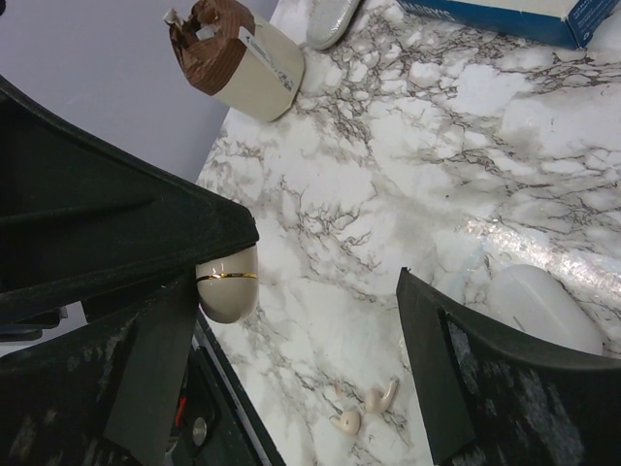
> Find the depth of point (579,95). In m, please. Return JSON.
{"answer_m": 0.241}
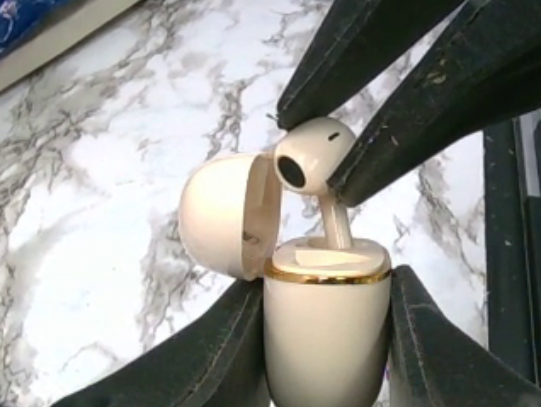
> Find the depth of point (79,16). In m, please. Return JSON.
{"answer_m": 0.572}
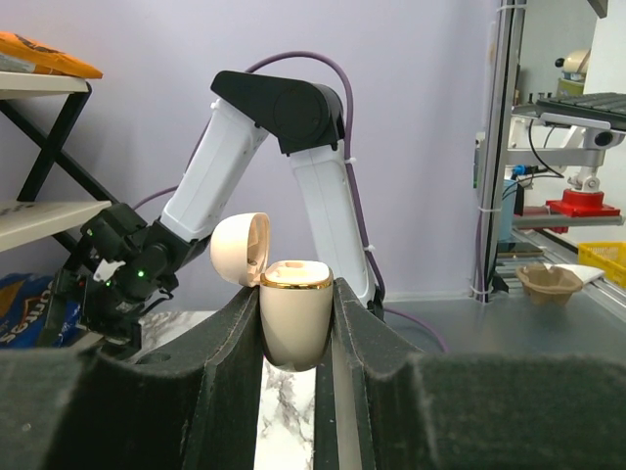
> Find the depth of point (342,224). In m, please. Return JSON.
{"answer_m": 0.425}
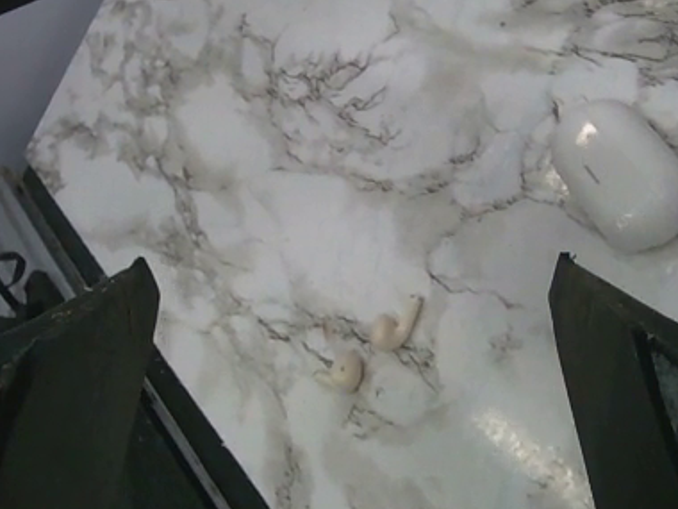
> Find the depth of point (380,143). In m, please. Return JSON.
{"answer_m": 0.380}
